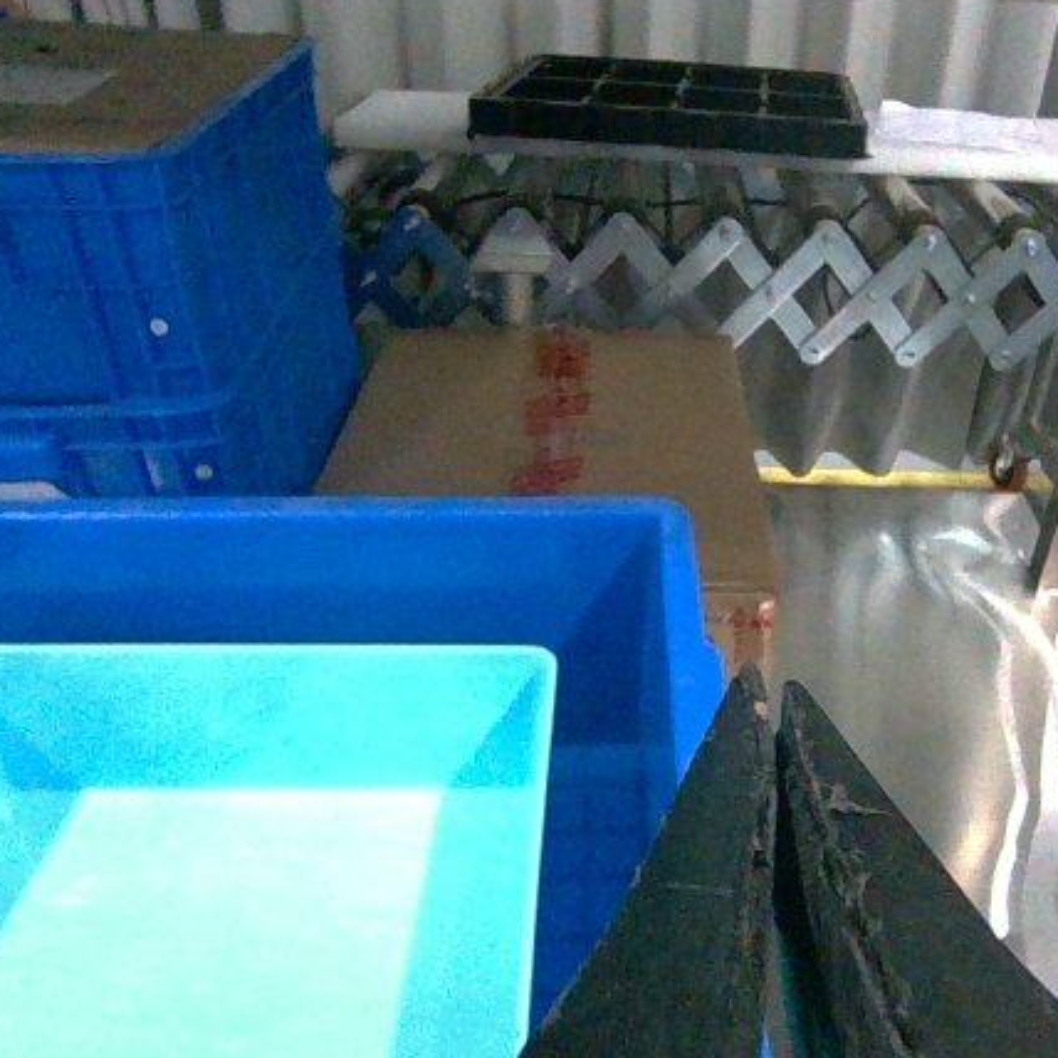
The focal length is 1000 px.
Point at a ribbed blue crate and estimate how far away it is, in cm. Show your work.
Location: (48, 278)
Endpoints: (69, 154), (130, 398)
Apparent size = √((130 - 69)² + (398 - 154)²) = 252 px
Real size ≈ 15.2 cm
Depth = focal length × real size / apparent size = 1000 × 15.2 / 252 = 60.3 cm
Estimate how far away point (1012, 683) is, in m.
0.913
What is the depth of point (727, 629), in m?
0.753
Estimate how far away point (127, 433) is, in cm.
64.5
